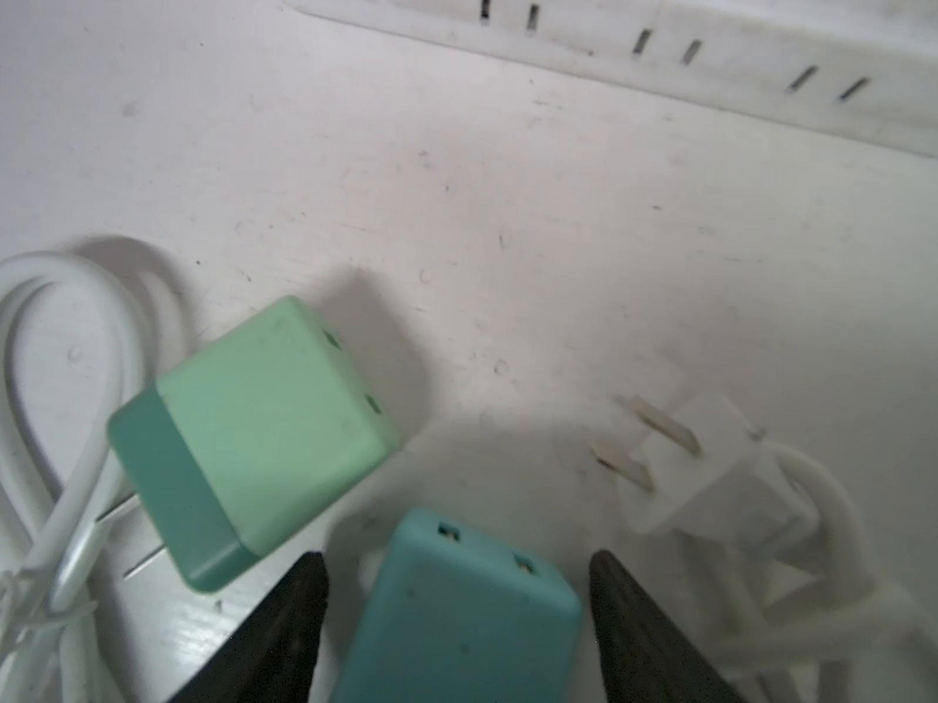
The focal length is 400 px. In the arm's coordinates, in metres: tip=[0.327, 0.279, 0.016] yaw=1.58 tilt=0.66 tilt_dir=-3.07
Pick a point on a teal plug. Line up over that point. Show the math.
Teal plug: pixel (458, 614)
Going straight down, the gripper lands at: (454, 570)
Offset right in the picture: about 0.002 m
Offset up in the picture: about -0.001 m
Picture right, in the arm's axes = (cos(yaw), sin(yaw)) = (cos(1.58), sin(1.58)) = (-0.009, 1.000)
Picture up, in the arm's axes = (-sin(yaw), cos(yaw)) = (-1.000, -0.009)
Move = offset right * picture right + offset up * picture up = 0.002 * (-0.009, 1.000) + (-0.001) * (-1.000, -0.009) = (0.001, 0.002) m
New position = tip + move = (0.327, 0.279) + (0.001, 0.002) = (0.328, 0.281) m
Distance to move = sqrt(0.001^2 + 0.002^2) = 0.002 m
Already lined up (within 0.02 m)? 0.002 < 0.02, so yes
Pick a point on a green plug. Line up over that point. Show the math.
Green plug: pixel (257, 438)
Going straight down, the gripper lands at: (454, 570)
Offset right in the picture: about -0.038 m
Offset up in the picture: about 0.029 m
Picture right, in the arm's axes = (cos(yaw), sin(yaw)) = (cos(1.58), sin(1.58)) = (-0.009, 1.000)
Picture up, in the arm's axes = (-sin(yaw), cos(yaw)) = (-1.000, -0.009)
Move = offset right * picture right + offset up * picture up = -0.038 * (-0.009, 1.000) + 0.029 * (-1.000, -0.009) = (-0.029, -0.038) m
New position = tip + move = (0.327, 0.279) + (-0.029, -0.038) = (0.298, 0.241) m
Distance to move = sqrt((-0.029)^2 + (-0.038)^2) = 0.048 m
Already lined up (within 0.02 m)? 0.048 >= 0.02, so no
